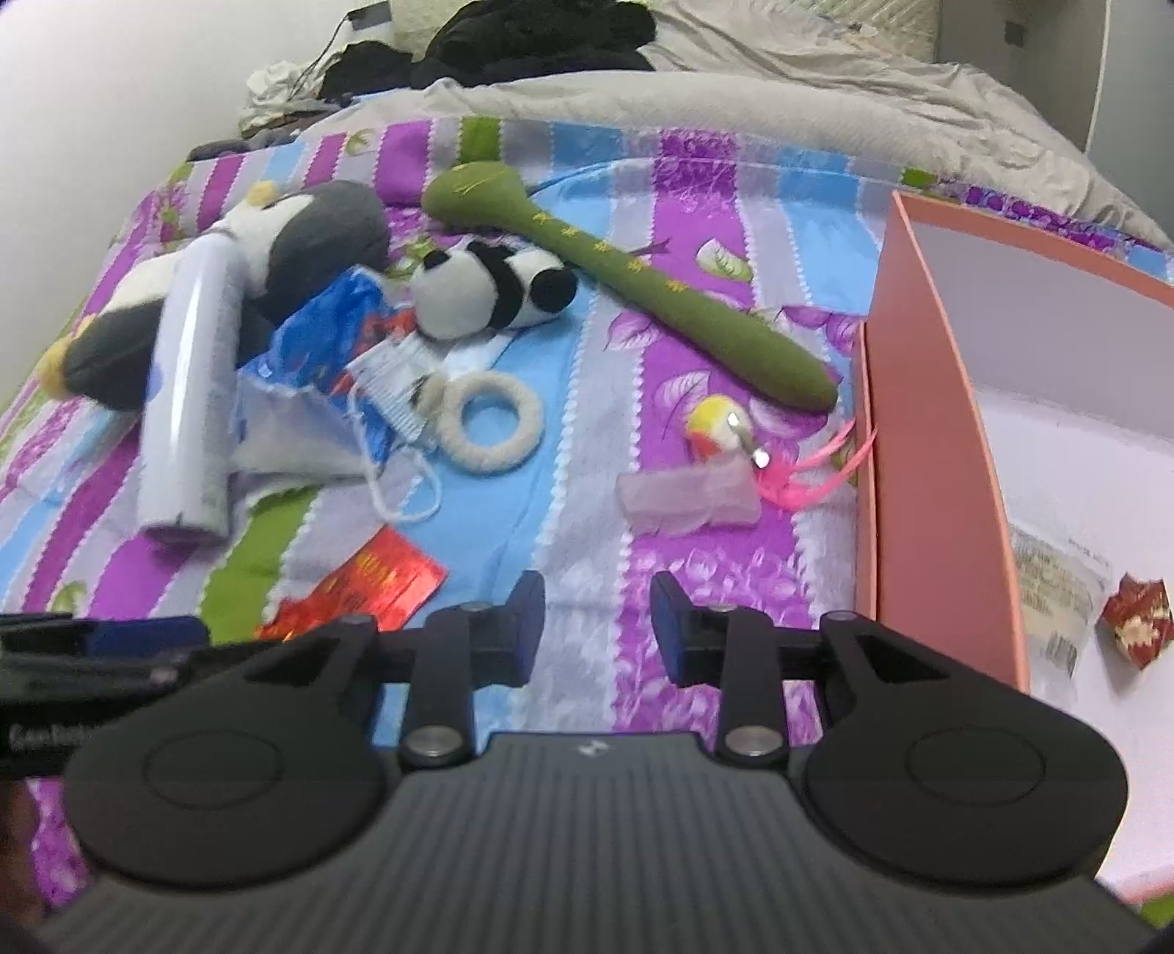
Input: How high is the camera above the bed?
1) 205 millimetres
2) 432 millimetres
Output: 1) 205 millimetres
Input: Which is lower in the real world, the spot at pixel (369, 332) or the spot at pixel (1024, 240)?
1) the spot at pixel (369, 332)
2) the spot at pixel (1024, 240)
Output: 1) the spot at pixel (369, 332)
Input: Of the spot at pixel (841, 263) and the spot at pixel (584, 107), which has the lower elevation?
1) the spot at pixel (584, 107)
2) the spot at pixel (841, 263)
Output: 2) the spot at pixel (841, 263)
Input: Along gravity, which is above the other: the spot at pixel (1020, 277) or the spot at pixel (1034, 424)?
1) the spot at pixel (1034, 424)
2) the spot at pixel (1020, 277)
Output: 2) the spot at pixel (1020, 277)
